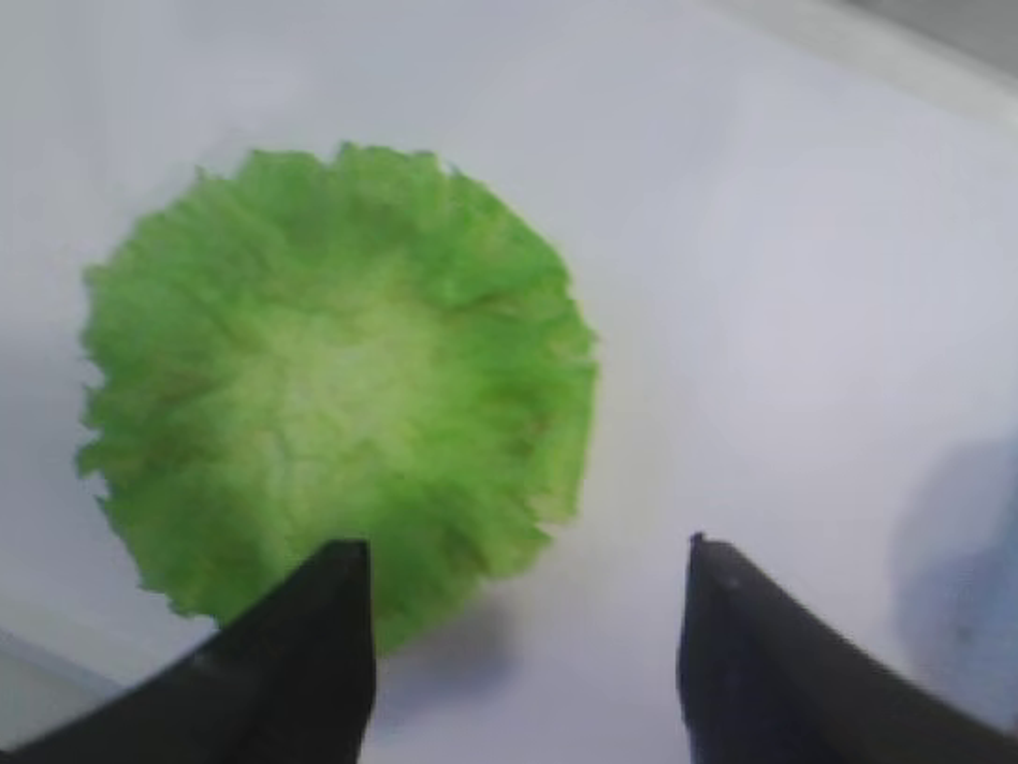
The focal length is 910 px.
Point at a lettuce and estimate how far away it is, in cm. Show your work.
Pixel: (339, 384)
Endpoints: (99, 384), (592, 412)
Apparent size = √((592 - 99)² + (412 - 384)²) = 494 px
Real size ≈ 11.3 cm
Depth = focal length × real size / apparent size = 910 × 11.3 / 494 = 20.8 cm
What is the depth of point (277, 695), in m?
0.08
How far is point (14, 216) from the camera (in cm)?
22.9
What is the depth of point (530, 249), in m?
0.20
